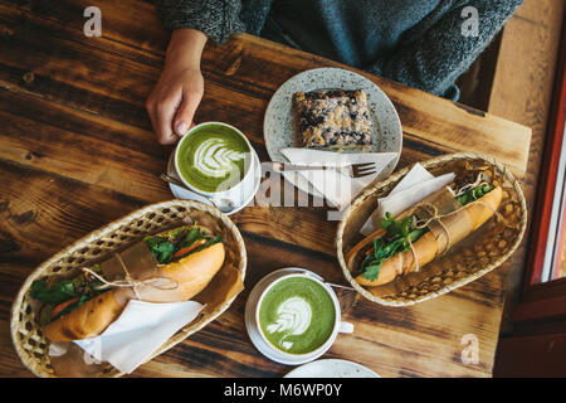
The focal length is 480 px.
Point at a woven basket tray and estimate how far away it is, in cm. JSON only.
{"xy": [103, 251], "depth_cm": 62.1}
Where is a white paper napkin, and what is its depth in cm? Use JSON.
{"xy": [140, 333], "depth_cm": 59.2}
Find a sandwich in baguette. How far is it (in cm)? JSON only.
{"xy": [106, 304], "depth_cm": 58.4}
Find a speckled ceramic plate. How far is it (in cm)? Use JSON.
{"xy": [330, 81], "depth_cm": 70.0}
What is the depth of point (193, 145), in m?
0.588
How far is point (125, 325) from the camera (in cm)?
58.8
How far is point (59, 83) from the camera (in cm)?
66.5
